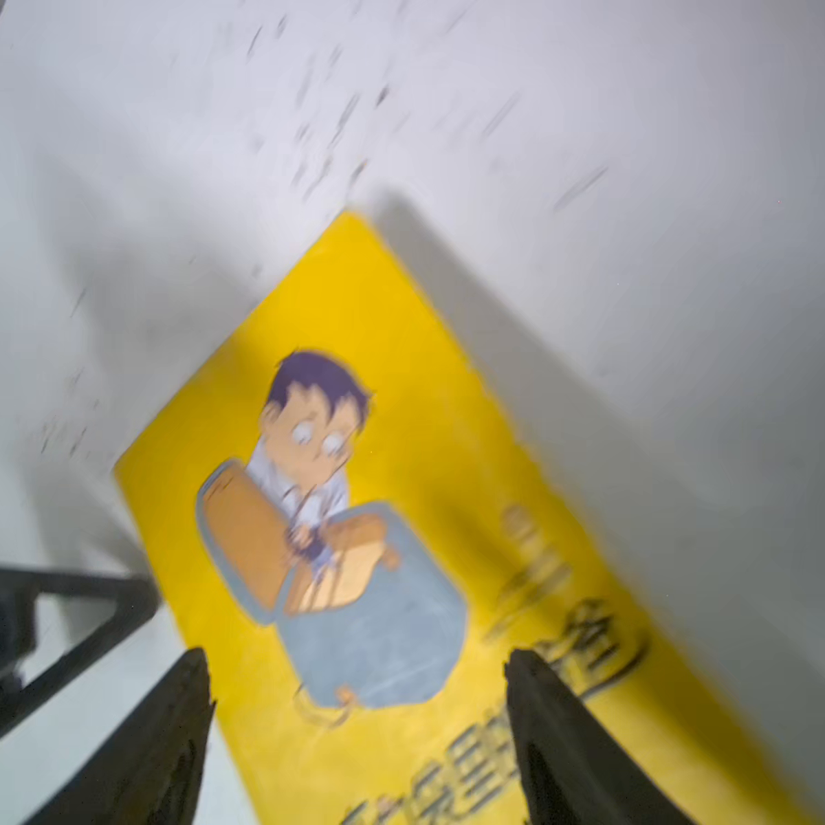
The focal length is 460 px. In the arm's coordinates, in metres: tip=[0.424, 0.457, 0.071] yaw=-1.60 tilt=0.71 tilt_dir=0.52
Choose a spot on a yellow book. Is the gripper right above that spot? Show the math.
Yellow book: at (369, 548)
Spot straight below the gripper: (414, 613)
Error right in the picture ≈ -0.014 m
Error up in the picture ≈ 0.017 m
Picture right, in the arm's axes = (cos(yaw), sin(yaw)) = (cos(-1.60), sin(-1.60)) = (-0.029, -1.000)
Picture up, in the arm's axes = (-sin(yaw), cos(yaw)) = (1.000, -0.029)
Move = error right * picture right + error up * picture up = -0.014 * (-0.029, -1.000) + 0.017 * (1.000, -0.029) = (0.017, 0.014) m
Target = tip + move = (0.424, 0.457) + (0.017, 0.014) = (0.441, 0.471) m
Distance to move = sqrt(0.017^2 + 0.014^2) = 0.022 m
Lined up (within 0.02 m)? 0.022 >= 0.02, so no
